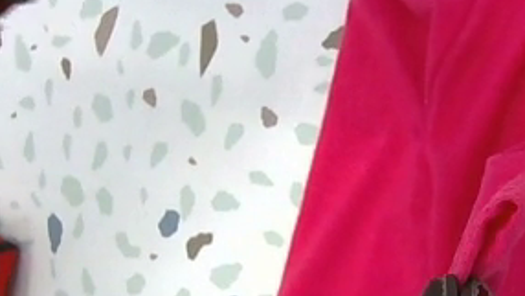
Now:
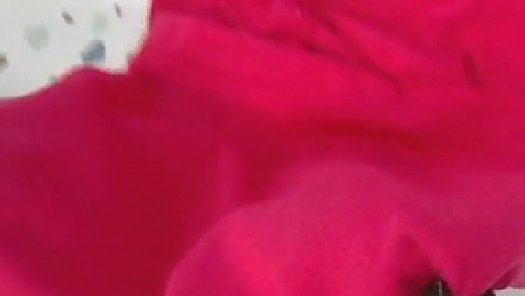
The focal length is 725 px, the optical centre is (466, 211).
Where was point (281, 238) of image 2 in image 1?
out of view
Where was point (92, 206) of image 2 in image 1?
out of view
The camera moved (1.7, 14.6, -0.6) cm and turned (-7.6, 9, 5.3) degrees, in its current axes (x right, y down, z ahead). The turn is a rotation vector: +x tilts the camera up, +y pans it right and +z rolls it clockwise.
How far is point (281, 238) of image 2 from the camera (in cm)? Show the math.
Match in image 1: out of view, so can't triangulate
Estimated depth ≈ 16.0 cm
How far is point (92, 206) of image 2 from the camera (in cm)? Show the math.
Match in image 1: out of view, so can't triangulate
Estimated depth ≈ 22.1 cm
